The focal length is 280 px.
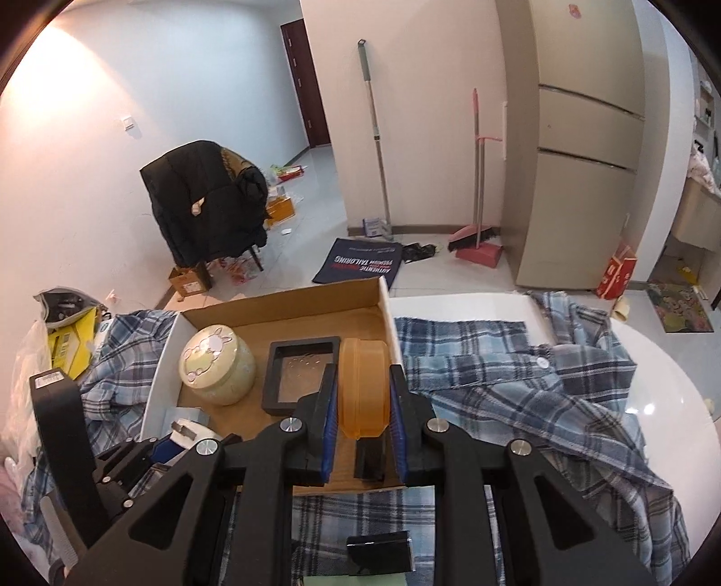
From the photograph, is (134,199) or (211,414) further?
(134,199)

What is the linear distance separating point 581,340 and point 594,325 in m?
0.028

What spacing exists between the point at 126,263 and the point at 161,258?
1.033ft

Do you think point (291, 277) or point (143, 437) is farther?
point (291, 277)

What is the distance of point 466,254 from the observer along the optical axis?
55.25 inches

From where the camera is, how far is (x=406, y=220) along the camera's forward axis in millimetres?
1607

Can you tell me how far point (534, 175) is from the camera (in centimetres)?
83.0

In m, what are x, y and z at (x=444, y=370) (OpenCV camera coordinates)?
(0.074, 0.060, 0.227)

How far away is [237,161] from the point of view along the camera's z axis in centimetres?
112.9

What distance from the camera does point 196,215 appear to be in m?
1.153

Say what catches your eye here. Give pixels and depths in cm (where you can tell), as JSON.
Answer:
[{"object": "small black block", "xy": [379, 548]}, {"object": "white round table", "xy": [667, 374]}, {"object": "orange translucent case", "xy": [363, 388], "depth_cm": 9.9}, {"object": "yellow bag", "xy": [72, 343]}, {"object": "black coat", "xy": [207, 199], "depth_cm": 112.8}]

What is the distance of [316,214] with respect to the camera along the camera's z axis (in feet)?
6.919

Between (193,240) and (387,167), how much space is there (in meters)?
1.121

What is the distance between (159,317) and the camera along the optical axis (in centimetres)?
33.4

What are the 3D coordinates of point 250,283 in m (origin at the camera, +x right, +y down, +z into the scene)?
(-0.667, -0.107, 1.610)

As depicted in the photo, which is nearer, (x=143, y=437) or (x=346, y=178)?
(x=143, y=437)

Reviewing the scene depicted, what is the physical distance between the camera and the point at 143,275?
1.449 meters

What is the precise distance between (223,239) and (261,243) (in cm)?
27.9
